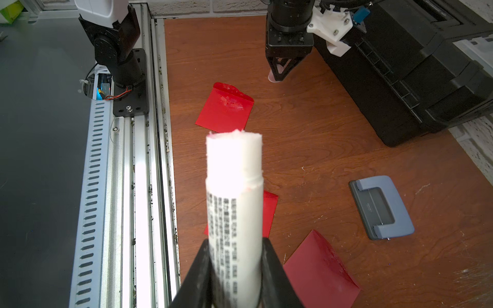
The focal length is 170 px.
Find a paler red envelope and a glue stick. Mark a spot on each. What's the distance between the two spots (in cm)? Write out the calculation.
Paler red envelope: pixel (324, 286), depth ≈ 28.5 cm
Glue stick: pixel (235, 180), depth ≈ 5.9 cm
Offset across the image ≈ 24.6 cm
Depth offset = 28.5 - 5.9 = 22.6 cm
Straight-line distance = sqrt(offset across the image^2 + depth offset^2) = sqrt(24.6^2 + 22.6^2) = 33.4 cm
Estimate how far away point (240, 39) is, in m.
0.511
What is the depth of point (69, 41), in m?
0.443
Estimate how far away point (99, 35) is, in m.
0.293
